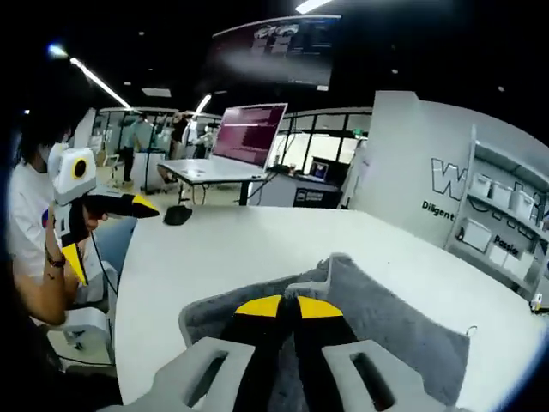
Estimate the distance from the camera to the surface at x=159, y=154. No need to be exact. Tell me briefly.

Estimated at 2.7 metres.

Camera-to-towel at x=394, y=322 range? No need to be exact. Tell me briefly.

Roughly 0.2 metres.

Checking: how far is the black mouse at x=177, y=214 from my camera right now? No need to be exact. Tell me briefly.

Roughly 0.4 metres from the viewpoint.

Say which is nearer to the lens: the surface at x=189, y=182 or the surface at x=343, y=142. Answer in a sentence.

The surface at x=189, y=182 is nearer the lens.

